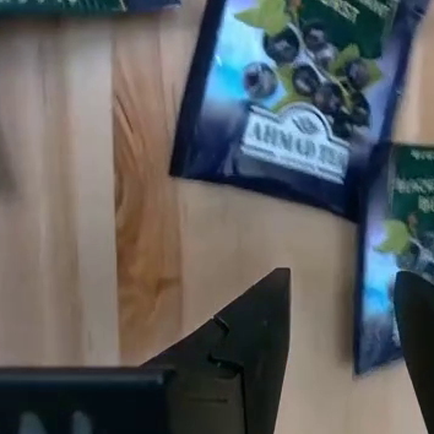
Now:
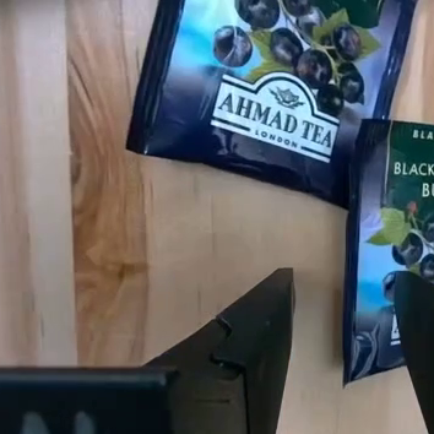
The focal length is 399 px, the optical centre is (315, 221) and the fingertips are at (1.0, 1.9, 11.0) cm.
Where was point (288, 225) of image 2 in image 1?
[305, 239]
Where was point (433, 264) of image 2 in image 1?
[429, 268]
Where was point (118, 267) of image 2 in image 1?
[156, 282]
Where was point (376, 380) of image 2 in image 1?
[380, 375]
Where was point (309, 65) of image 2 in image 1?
[325, 96]
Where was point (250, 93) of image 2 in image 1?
[275, 122]
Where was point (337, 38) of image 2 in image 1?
[348, 70]
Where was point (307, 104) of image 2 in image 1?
[323, 131]
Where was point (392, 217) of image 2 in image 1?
[396, 228]
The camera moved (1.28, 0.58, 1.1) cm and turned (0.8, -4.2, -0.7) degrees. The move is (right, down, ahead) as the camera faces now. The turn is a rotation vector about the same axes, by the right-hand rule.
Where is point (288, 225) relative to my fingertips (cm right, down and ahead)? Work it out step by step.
In image 1: (305, 239)
Lens distortion: small
With the camera's turn undone = (305, 239) rotated by (-0.8, 4.2, 0.7) degrees = (334, 245)
Shift in x = 334 - 288 = 46 px
Pixels from centre = 334 - 315 = 19 px
Depth = (focal length * move right - pixels from centre * move ahead) / shift = (399 * 1.28 - 19 * 1.1) / 46 = (510.72 - 20.9) / 46 = 489.82 / 46 = 10.6 cm
Right of the camera = (x - centre x) * depth / focal length = (288 - 315) * 10.6 / 399 = -0.7 cm
Down from the camera = (y - centre y) * depth / focal length = (225 - 221) * 10.6 / 399 = 0.1 cm
From the fingertips = (right, down, depth) - fingertips = (-0.7, 0.1, 10.6) - (1.0, 1.9, 11.0) = (-1.7, -1.8, -0.4) cm
Between the fingers? maybe
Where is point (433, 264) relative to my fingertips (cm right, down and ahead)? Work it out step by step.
In image 1: (429, 268)
Lens distortion: small
With the camera's turn undone = (429, 268) rotated by (-0.8, 4.2, 0.7) degrees = (461, 276)
Shift in x = 461 - 433 = 28 px
Pixels from centre = 461 - 315 = 146 px
Depth = (focal length * move right - pixels from centre * move ahead) / shift = (399 * 1.28 - 146 * 1.1) / 28 = (510.72 - 160.6) / 28 = 350.12 / 28 = 12.5 cm
Right of the camera = (x - centre x) * depth / focal length = (433 - 315) * 12.5 / 399 = 3.7 cm
Down from the camera = (y - centre y) * depth / focal length = (264 - 221) * 12.5 / 399 = 1.3 cm
From the fingertips = (right, down, depth) - fingertips = (3.7, 1.3, 12.5) - (1.0, 1.9, 11.0) = (2.7, -0.6, 1.5) cm
Between the fingers? no
